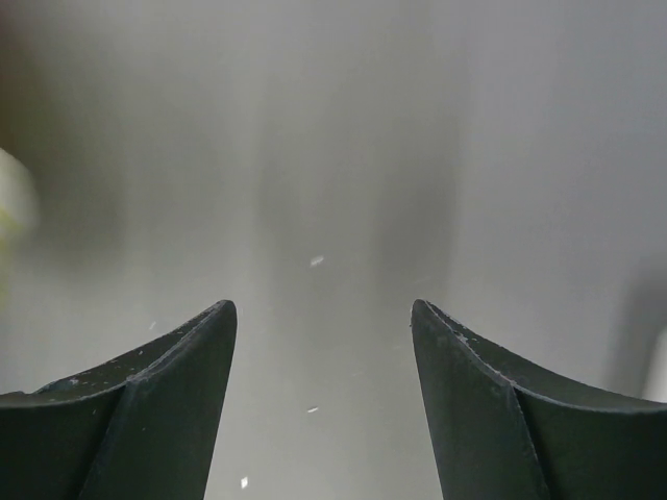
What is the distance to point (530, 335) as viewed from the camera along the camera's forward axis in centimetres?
23.5

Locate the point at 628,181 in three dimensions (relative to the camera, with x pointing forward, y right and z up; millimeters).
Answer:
(213, 156, 38)

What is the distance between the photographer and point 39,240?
1.204ft

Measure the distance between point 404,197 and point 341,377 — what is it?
12.8cm

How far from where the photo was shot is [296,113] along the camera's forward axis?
27.3 centimetres

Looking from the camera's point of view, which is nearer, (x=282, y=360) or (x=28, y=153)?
(x=282, y=360)

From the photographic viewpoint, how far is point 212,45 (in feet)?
0.95

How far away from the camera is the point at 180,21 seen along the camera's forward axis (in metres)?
0.30

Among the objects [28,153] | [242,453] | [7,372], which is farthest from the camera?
[7,372]

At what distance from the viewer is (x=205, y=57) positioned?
0.960 feet

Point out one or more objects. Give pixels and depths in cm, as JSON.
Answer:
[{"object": "dark table", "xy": [323, 209], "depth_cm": 27.2}]

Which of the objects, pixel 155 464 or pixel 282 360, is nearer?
pixel 155 464

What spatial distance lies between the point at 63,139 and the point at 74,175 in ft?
0.11

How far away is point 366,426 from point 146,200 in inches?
9.35

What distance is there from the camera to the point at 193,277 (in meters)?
0.31

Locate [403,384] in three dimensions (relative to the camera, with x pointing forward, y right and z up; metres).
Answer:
(0.264, 0.046, -0.085)

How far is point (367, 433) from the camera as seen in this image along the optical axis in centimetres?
27.5

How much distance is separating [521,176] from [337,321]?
14.4cm
